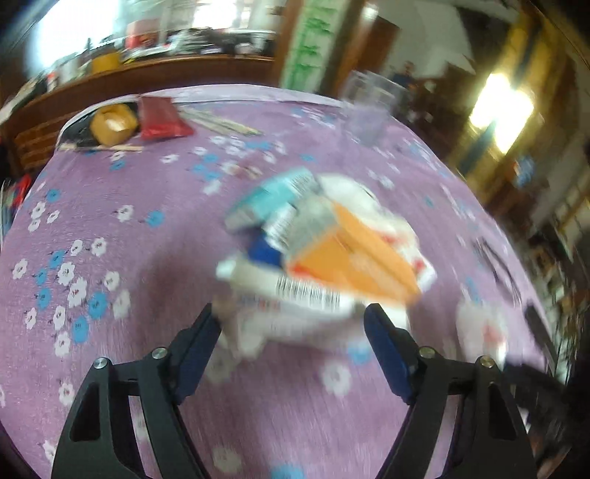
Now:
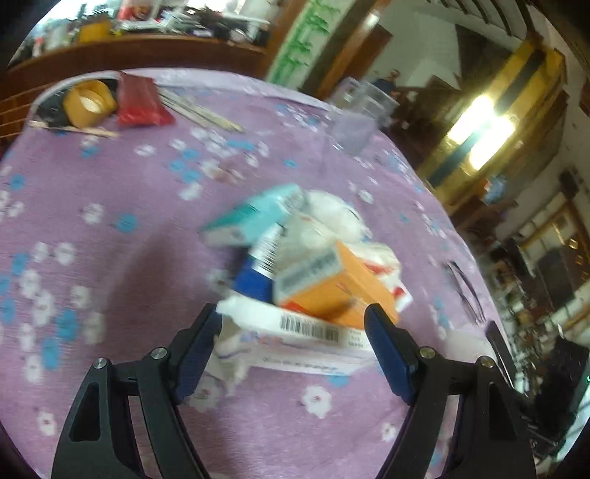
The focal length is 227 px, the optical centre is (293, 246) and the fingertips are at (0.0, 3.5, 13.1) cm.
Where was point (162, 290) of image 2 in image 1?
[186, 270]
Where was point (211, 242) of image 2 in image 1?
[230, 226]
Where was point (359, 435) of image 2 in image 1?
[381, 417]
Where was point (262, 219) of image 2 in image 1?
[273, 199]
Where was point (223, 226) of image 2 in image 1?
[238, 209]
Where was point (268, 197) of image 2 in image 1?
[278, 181]
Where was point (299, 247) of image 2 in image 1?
[306, 219]
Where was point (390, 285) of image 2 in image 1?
[409, 256]
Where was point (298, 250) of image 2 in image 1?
[305, 222]
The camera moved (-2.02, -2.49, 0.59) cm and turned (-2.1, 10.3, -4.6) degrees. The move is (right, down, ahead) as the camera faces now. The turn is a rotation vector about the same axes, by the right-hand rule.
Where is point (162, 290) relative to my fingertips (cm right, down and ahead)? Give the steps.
In image 1: (186, 270)
Lens distortion: too large to triangulate
Depth by eye ≈ 13.9 cm
Right of the camera ≈ -9.3 cm
Down from the camera ≈ 3.1 cm
From the fingertips = (right, down, depth) − fingertips = (-9.3, 3.1, 13.9) − (0.0, 3.5, 13.1) = (-9.3, -0.4, 0.8) cm
Between the fingers? no
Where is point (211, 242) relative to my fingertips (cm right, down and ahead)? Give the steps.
In image 1: (230, 226)
Lens distortion: small
With the camera's turn undone = (230, 226) rotated by (2.1, -10.3, 4.6) degrees = (185, 209)
Disparity in y = 209 − 242 = -33 px
Pixels from centre = 209 − 246 = -37 px
Depth = (focal length × move down − pixels from centre × move ahead) ÷ disparity = (227 × (-2.49) − (-37) × 0.59) ÷ (-33) = (-565.23 − (-21.83)) ÷ (-33) = -543.4 ÷ (-33) = 16.5 cm
Right of the camera ≈ -6.2 cm
Down from the camera ≈ -0.3 cm
From the fingertips = (right, down, depth) − fingertips = (-6.2, -0.3, 16.5) − (0.0, 3.5, 13.1) = (-6.2, -3.8, 3.4) cm
Between the fingers? no
